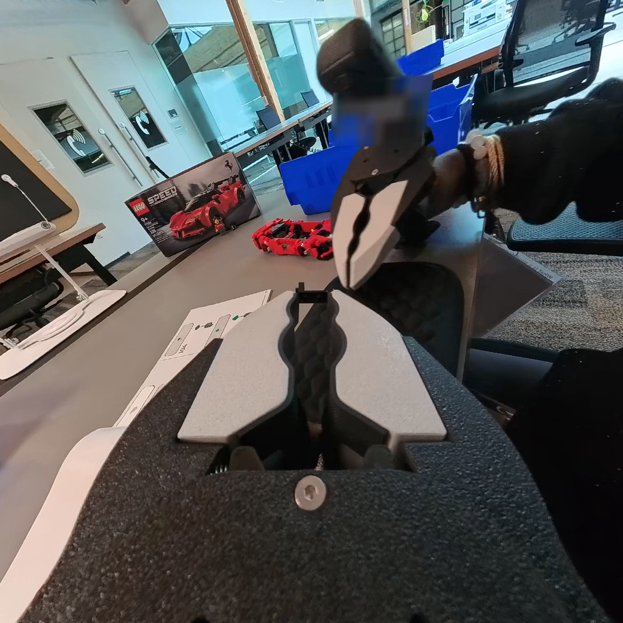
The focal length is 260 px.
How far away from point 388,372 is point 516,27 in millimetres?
2816

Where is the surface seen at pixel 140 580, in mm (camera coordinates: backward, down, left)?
(-40, 41, 26)

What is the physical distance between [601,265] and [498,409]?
125.9cm

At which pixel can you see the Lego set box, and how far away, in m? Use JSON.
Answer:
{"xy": [195, 205], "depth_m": 0.605}

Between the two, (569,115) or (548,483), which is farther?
(569,115)

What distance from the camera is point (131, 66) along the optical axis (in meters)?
4.094

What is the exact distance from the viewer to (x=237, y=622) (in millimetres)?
37

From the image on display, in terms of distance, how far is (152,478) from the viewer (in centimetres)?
5.6

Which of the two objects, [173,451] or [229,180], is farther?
[229,180]

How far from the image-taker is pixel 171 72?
14.923ft

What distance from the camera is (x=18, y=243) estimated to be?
43.2 cm

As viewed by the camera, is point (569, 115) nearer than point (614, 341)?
Yes

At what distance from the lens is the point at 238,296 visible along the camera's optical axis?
359mm

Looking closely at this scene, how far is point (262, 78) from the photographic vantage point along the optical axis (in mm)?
3878

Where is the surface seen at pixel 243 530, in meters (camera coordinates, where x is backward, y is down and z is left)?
(-0.045, 0.038, 0.012)

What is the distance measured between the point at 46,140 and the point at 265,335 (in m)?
5.311

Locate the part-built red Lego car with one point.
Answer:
(293, 236)

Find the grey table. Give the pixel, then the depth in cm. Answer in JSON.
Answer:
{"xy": [236, 269], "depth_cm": 43.5}

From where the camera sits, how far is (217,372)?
0.268 ft

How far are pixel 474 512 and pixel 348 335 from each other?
5.8 centimetres
